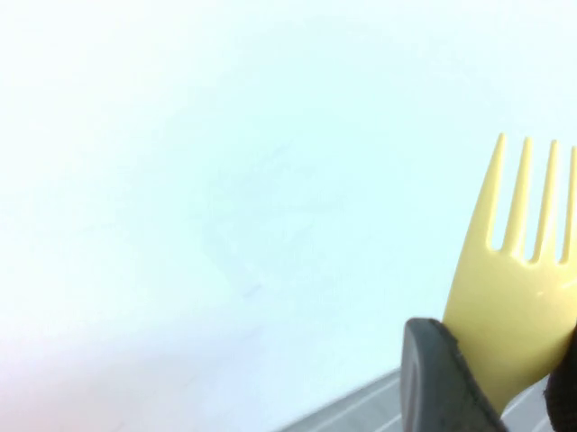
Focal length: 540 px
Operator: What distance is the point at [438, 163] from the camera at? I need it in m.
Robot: The camera is 0.536 m from the point at [438, 163].
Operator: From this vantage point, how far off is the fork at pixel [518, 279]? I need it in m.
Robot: Somewhere near 0.113 m.
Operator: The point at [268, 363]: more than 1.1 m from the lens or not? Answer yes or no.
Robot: no
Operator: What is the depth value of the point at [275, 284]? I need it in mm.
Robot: Roughly 491 mm from the viewpoint.
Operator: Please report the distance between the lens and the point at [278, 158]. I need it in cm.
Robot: That's 42.4 cm.
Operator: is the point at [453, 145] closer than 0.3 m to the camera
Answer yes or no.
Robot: no
